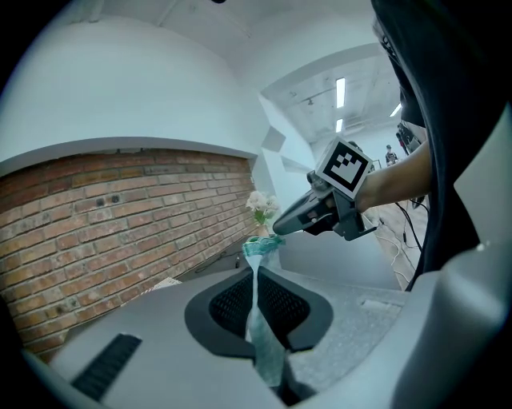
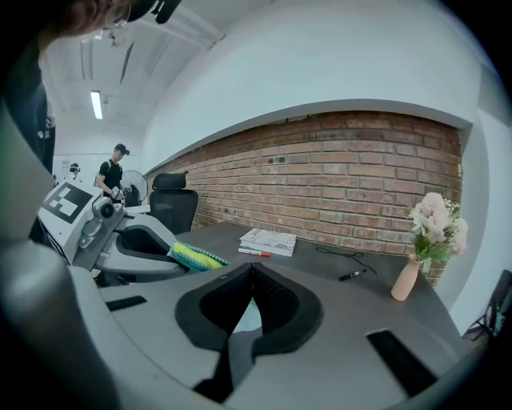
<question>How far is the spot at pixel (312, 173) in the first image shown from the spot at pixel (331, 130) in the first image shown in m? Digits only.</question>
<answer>5.141</answer>
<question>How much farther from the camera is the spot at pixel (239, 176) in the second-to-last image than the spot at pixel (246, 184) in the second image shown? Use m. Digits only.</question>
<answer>0.217</answer>
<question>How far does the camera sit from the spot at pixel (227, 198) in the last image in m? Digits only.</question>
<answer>0.946</answer>
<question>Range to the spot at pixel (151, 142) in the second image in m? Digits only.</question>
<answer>2.019</answer>
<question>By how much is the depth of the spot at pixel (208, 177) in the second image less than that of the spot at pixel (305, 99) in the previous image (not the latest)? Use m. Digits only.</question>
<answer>1.034</answer>
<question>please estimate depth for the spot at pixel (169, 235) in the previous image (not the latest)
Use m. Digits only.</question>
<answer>0.527</answer>
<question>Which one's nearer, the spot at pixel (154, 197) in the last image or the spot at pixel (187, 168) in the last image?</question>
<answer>spot at pixel (154, 197) in the last image</answer>
